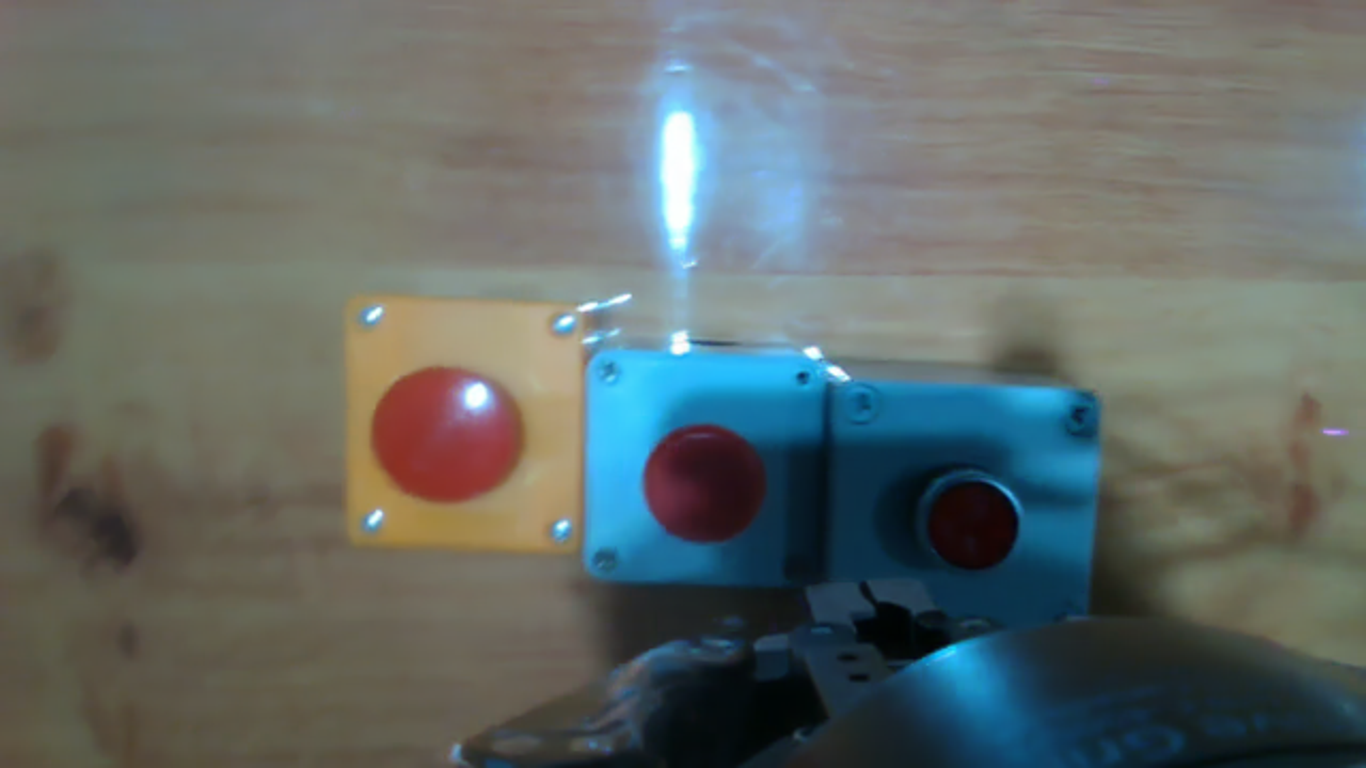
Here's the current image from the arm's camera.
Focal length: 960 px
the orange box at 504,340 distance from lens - 29 centimetres
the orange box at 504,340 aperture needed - 7 centimetres
